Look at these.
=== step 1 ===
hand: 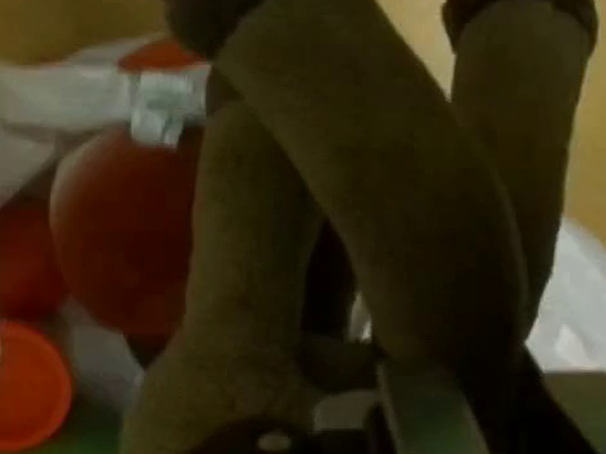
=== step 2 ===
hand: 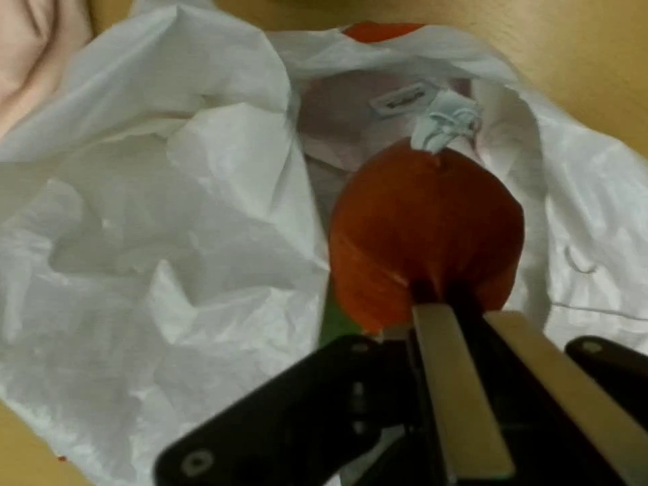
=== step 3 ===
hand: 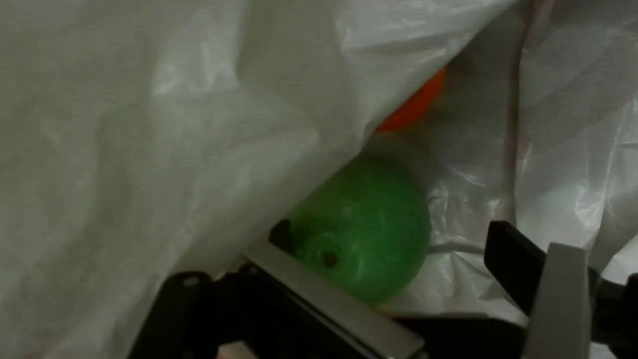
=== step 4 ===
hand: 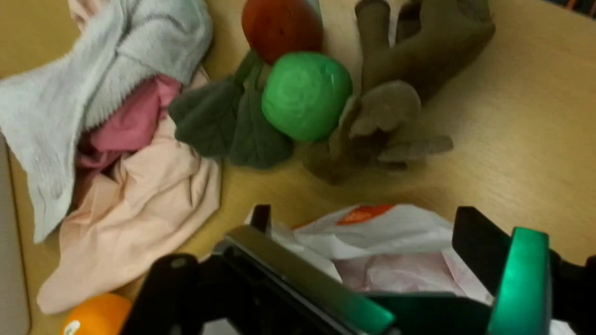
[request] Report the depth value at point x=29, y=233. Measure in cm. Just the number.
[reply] 41.7
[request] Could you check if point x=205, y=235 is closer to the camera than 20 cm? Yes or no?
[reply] No.
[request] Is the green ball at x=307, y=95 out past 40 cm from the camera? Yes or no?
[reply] No.
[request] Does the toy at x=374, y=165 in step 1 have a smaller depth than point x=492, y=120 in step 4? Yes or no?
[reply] Yes.
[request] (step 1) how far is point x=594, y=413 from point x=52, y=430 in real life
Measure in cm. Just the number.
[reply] 25.0
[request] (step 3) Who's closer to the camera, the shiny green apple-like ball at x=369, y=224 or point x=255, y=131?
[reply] point x=255, y=131
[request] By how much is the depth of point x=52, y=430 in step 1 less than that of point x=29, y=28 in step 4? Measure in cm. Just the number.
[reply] 12.8
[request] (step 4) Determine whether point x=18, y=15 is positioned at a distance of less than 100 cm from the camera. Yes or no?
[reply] Yes.
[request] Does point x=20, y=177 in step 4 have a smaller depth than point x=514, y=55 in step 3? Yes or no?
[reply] No.
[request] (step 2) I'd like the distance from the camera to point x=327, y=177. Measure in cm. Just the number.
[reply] 32.6
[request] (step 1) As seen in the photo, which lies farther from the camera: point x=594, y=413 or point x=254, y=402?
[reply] point x=254, y=402
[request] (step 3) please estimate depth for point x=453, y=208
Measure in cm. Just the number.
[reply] 20.3
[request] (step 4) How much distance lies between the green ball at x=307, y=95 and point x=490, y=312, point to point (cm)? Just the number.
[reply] 21.9
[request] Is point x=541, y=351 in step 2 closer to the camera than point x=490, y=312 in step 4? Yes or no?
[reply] No.
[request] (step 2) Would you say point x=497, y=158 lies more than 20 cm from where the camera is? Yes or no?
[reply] Yes.
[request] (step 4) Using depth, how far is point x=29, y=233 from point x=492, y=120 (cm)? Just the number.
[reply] 53.0
